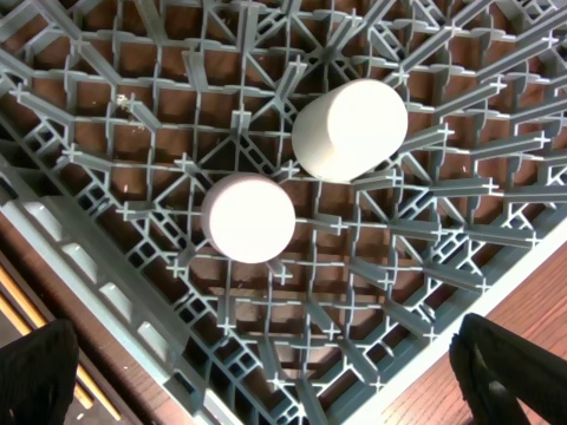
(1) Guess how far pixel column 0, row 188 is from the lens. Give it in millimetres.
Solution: roughly 247 mm
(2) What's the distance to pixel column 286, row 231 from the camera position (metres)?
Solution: roughly 0.252 m
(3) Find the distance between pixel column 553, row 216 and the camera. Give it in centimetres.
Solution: roughly 37.6 cm
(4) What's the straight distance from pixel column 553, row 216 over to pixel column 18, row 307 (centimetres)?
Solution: roughly 50.1 cm
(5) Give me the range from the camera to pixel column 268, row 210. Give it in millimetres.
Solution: roughly 250 mm
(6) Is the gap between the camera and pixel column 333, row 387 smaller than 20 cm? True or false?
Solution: false
